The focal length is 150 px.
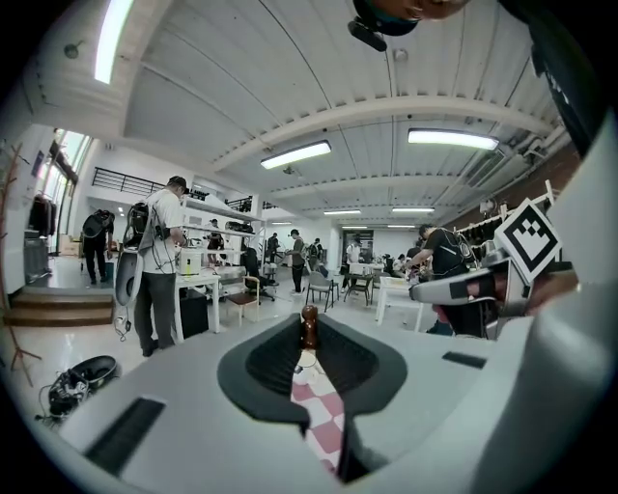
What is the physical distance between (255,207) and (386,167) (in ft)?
10.84

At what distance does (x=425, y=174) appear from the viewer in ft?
7.98

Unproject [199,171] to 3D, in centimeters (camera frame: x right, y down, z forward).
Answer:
(-215.5, -145.5, 229.4)

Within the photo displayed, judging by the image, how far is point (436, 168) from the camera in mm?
2126

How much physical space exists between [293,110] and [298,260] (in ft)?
10.13

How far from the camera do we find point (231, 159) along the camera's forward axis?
2.17 metres

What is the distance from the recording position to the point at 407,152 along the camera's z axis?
196.2 centimetres

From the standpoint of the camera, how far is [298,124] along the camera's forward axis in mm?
1561

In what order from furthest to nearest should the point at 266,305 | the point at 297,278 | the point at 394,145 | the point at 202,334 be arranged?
1. the point at 297,278
2. the point at 266,305
3. the point at 394,145
4. the point at 202,334

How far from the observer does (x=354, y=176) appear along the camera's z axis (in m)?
3.01

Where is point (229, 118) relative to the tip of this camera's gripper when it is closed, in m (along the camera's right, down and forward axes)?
(-1.079, -1.766, 1.335)

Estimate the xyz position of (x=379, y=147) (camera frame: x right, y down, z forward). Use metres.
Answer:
(1.140, -1.597, 1.979)

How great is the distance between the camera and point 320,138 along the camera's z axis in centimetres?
194.3

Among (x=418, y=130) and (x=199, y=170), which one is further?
(x=199, y=170)

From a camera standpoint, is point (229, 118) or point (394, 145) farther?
point (394, 145)

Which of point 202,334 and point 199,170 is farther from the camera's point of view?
point 199,170

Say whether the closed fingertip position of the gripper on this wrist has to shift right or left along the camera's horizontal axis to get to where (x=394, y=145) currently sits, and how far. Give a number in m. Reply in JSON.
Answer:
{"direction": "right", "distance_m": 1.353}

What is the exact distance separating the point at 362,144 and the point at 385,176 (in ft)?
3.96

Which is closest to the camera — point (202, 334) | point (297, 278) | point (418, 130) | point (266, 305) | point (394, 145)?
point (418, 130)

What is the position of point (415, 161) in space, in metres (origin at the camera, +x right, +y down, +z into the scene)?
(1.973, -1.545, 2.122)

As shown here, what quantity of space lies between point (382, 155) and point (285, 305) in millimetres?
3400

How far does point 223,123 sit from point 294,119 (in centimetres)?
101.8

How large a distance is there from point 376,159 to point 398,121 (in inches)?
36.98

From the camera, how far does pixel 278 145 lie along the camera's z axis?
2127 millimetres

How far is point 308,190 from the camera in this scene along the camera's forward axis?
3.66m

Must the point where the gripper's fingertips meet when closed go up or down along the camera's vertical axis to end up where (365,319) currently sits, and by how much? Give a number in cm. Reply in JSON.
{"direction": "down", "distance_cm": 124.5}

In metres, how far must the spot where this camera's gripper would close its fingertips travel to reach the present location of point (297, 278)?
3.74
